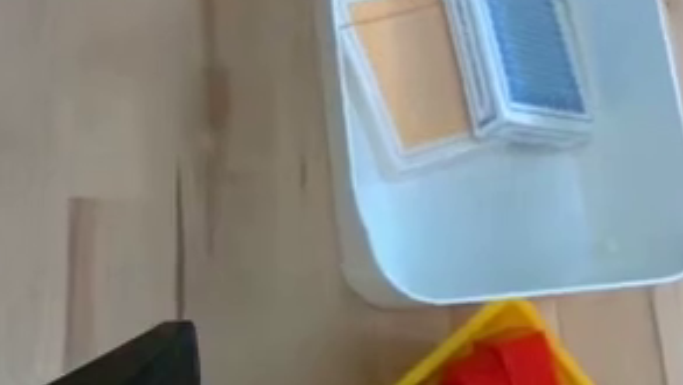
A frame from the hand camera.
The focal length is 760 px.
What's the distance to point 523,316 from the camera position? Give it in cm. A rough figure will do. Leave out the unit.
29
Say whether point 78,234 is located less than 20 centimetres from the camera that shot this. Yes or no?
no
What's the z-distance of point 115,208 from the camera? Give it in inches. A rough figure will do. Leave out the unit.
13
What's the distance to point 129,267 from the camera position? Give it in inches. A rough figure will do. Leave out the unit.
13
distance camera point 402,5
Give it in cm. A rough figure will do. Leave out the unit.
36
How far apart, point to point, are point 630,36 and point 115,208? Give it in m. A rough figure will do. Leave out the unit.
0.24
